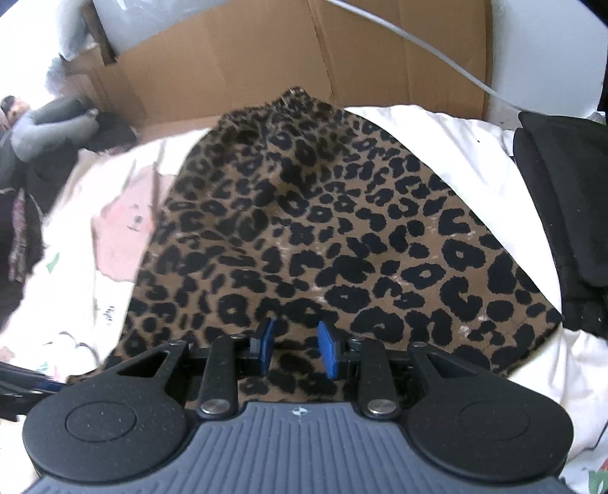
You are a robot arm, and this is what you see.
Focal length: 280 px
Using depth, how far is the surface at <453, 392> from the surface at <285, 286>? Use a full sentence.
Answer:
The segment joining the surface at <453, 392> and the surface at <285, 286> has a length of 15.3 centimeters.
Which one is more distant from the lens: the surface at <357, 131> or the surface at <412, 222>? Use a full sentence.
Answer:
Of the surface at <357, 131> and the surface at <412, 222>, the one with the larger depth is the surface at <357, 131>.
Please determine how far apart the surface at <486, 338> and the surface at <412, 222> are. Use a full sentence.
Answer:
Measured point to point, the surface at <486, 338> and the surface at <412, 222> are 10.5 centimeters apart.
depth from camera for the surface at <486, 338>
Use a full sentence.
Answer:
The surface at <486, 338> appears at a camera distance of 14.7 centimeters.
depth of the surface at <285, 286>
Tell me briefly.
Answer:
The camera depth at the surface at <285, 286> is 20.1 centimeters.
Quick sanity check: the surface at <453, 345> more than 8 centimeters out from the camera? (yes/no)
Answer:
yes
Which is further off, the surface at <453, 392> or the surface at <471, 153>? Use a full sentence.
Answer:
Of the surface at <453, 392> and the surface at <471, 153>, the one sitting further away is the surface at <471, 153>.
